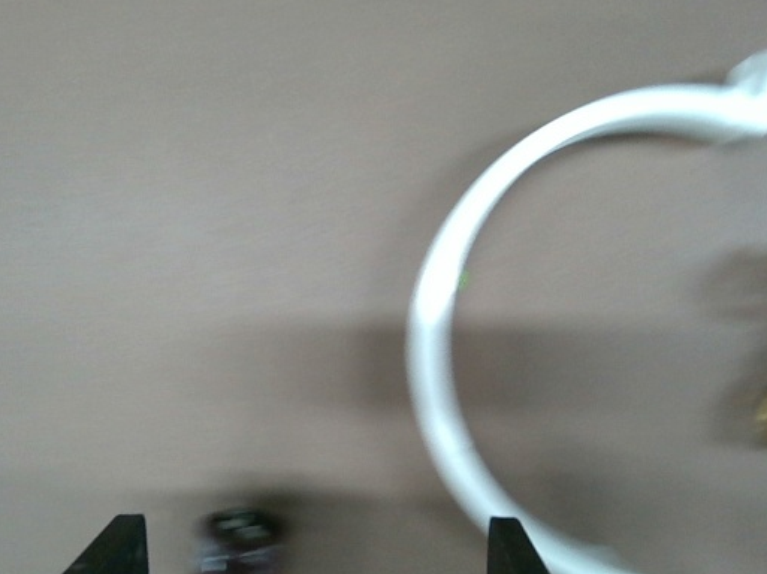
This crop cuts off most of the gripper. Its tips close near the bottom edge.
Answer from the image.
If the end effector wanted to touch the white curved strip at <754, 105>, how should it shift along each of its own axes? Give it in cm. Right: 13.3cm, up: 12.9cm and forward: 2.3cm.
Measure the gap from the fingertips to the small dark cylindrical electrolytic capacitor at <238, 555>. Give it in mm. 37mm.
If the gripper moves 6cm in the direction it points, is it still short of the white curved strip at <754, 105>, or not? No.
